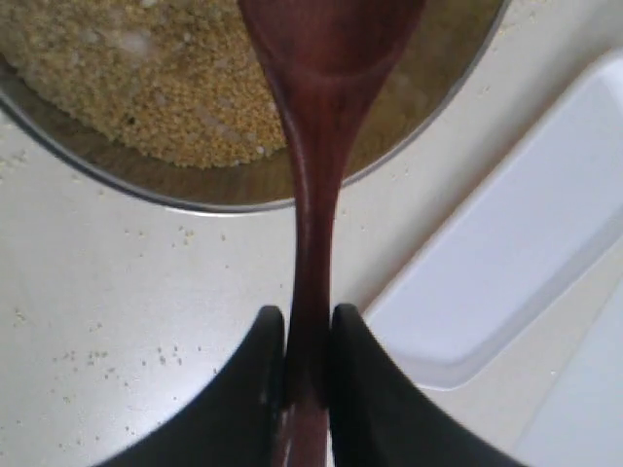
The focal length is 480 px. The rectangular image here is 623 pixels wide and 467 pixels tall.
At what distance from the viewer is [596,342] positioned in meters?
0.525

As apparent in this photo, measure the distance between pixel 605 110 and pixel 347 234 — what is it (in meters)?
0.181

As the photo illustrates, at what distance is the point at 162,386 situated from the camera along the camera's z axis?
0.907 ft

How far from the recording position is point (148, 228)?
0.686ft

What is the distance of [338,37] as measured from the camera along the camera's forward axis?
0.321 ft

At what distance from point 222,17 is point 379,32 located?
0.051m

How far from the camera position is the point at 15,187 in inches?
6.88

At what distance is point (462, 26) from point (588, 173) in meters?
0.241

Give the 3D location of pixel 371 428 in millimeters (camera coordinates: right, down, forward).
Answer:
(9, 31, 69)

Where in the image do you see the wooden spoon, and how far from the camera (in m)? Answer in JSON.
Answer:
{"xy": [325, 117], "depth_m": 0.099}

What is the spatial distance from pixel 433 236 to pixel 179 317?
0.508 ft

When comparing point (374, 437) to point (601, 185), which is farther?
point (601, 185)

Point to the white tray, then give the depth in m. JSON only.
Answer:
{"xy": [506, 283], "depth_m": 0.377}

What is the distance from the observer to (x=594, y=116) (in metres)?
0.296

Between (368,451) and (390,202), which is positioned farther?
(390,202)

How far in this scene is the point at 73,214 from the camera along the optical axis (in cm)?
19.1

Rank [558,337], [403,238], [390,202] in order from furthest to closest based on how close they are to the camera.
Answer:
[558,337] > [403,238] > [390,202]

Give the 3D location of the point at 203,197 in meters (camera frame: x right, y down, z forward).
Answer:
(-0.030, -0.005, 0.135)

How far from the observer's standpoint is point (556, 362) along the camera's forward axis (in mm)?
546
